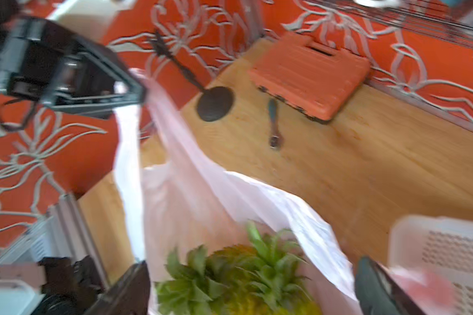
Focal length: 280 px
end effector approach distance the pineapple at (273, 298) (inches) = 6.2
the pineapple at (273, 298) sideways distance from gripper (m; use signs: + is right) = +0.023
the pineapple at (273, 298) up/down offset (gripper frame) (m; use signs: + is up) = -0.258
